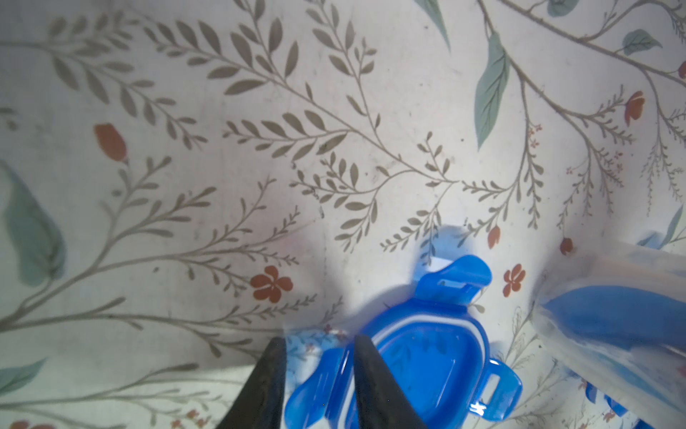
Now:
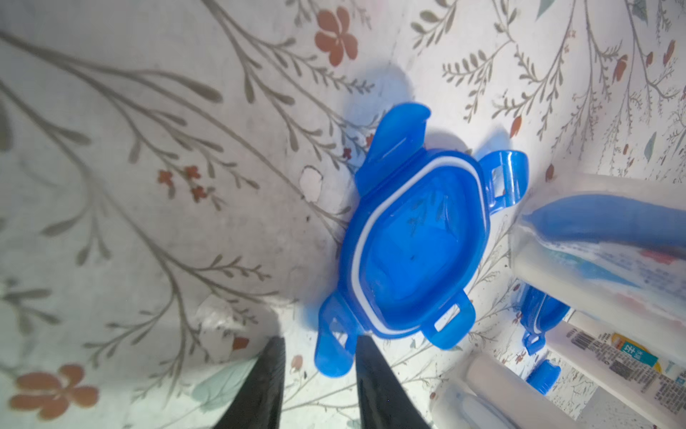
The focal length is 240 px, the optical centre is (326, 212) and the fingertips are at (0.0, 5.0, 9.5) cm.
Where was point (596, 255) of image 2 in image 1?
[631, 363]
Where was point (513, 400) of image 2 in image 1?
out of view
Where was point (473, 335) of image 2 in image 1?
[522, 417]
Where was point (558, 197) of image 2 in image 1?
[574, 287]
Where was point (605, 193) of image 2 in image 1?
[630, 285]
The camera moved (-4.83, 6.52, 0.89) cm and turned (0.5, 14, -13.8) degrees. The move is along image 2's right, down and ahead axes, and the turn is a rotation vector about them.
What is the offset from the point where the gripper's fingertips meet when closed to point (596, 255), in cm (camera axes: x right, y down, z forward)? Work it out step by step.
Match in image 1: (631, 363)
Lens distortion: small
With the camera's turn undone = (631, 363) rotated by (-0.5, -14, 13.8) degrees = (481, 383)
Shift in y = 383 - 255 = 128 px
Pixels from centre = 383 - 212 = 171 px
Depth = (focal length × move down - pixels from centre × move ahead) / shift = (240 × 6.52 - 171 × 0.89) / 128 = (1564.8 - 152.19) / 128 = 1412.61 / 128 = 11.0 cm
Right of the camera ≈ 12.4 cm
Down from the camera ≈ 1.8 cm
From the fingertips = (right, down, depth) - fingertips = (12.4, 1.8, 11.0) - (0.0, 5.0, 9.5) = (12.4, -3.2, 1.5) cm
Between the fingers? no
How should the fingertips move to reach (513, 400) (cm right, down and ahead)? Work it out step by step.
Match in image 1: out of view, so can't triangulate
Estimated depth ≈ 15.0 cm
Right of the camera ≈ 11.8 cm
Down from the camera ≈ 11.0 cm
From the fingertips = (right, down, depth) - fingertips = (11.8, 11.0, 15.0) - (0.0, 5.0, 9.5) = (11.8, 6.0, 5.5) cm
Between the fingers? no
